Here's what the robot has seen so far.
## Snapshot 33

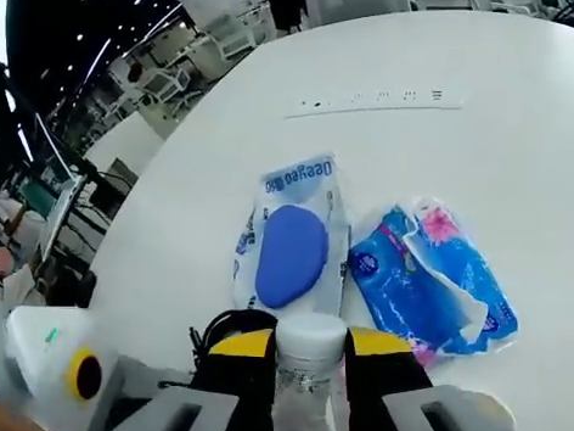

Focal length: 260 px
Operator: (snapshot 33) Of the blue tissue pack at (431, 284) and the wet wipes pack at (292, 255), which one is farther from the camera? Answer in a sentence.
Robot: The wet wipes pack, it's more distant.
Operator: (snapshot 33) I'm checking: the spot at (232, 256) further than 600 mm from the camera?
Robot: nope
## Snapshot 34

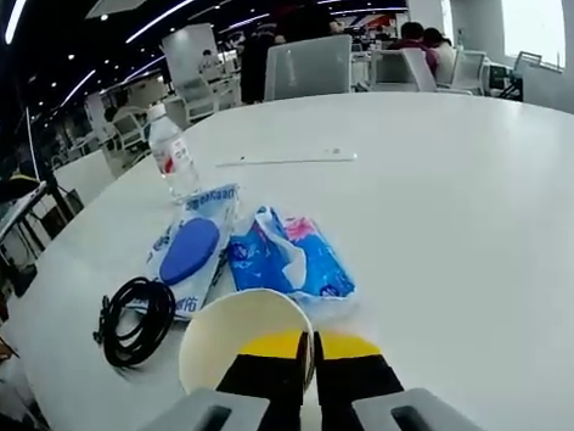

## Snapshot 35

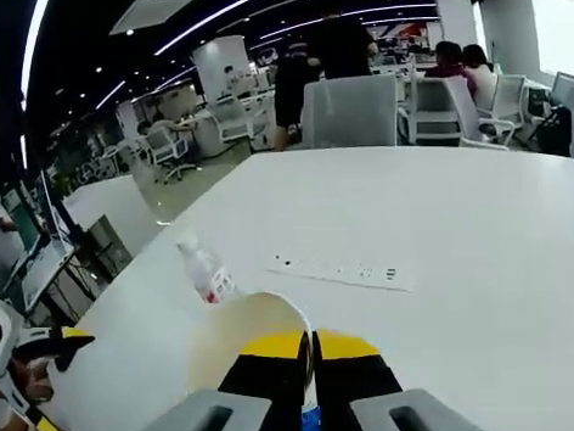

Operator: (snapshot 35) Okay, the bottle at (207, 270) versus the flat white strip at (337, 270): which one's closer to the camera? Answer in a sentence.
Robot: That's the bottle.
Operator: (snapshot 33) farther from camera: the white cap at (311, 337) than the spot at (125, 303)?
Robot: nope
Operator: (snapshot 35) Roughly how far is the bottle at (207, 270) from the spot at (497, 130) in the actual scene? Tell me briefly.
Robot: Looks like 2159 mm.
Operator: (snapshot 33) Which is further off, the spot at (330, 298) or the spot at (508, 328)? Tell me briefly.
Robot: the spot at (330, 298)
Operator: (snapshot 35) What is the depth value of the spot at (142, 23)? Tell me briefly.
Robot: About 2289 mm from the camera.
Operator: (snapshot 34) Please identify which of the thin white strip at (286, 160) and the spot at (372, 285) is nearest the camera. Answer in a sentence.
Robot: The spot at (372, 285) is nearer the lens.
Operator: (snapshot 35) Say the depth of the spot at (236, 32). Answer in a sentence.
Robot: It's about 4440 mm away.
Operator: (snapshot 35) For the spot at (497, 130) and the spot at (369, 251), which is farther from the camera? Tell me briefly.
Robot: The spot at (497, 130), by depth.
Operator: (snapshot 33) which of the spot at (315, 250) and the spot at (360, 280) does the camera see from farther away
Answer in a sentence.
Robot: The more distant is the spot at (315, 250).
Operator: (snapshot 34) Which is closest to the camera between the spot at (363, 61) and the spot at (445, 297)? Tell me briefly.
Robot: The spot at (445, 297), it seems.
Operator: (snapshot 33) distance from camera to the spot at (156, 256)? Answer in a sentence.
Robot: It's about 390 mm away.
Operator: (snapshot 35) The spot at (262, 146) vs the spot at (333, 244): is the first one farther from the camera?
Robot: yep
